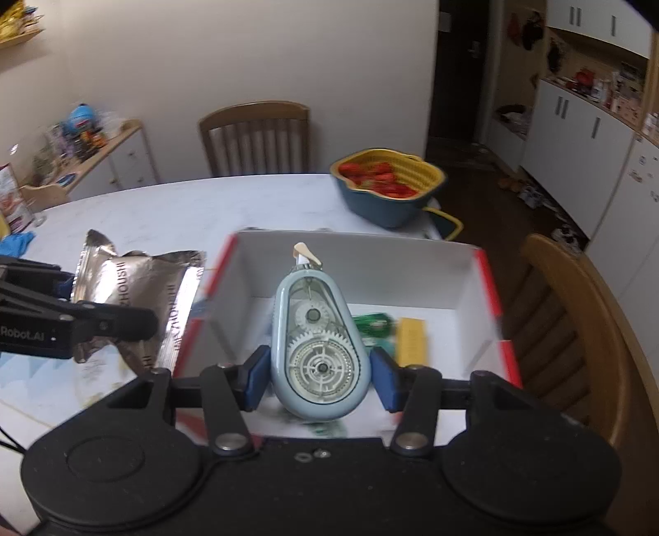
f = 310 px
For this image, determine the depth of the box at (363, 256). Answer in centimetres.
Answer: The distance between the camera and the box at (363, 256) comes out to 34.3 centimetres.
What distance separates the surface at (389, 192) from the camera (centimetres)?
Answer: From the look of it, the surface at (389, 192) is 47.6 centimetres from the camera.
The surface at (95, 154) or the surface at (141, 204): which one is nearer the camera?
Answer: Looking at the surface at (95, 154) and the surface at (141, 204), what sits nearer the lens is the surface at (141, 204).
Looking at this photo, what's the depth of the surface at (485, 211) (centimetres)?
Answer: Relative to the camera, the surface at (485, 211) sits at a depth of 188.3 centimetres.
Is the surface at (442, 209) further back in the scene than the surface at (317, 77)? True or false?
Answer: true
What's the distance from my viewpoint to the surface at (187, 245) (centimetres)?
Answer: From the look of it, the surface at (187, 245) is 49.7 centimetres from the camera.
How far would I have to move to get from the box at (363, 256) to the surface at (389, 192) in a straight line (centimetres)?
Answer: From the box at (363, 256) to the surface at (389, 192) it is 18.7 centimetres.
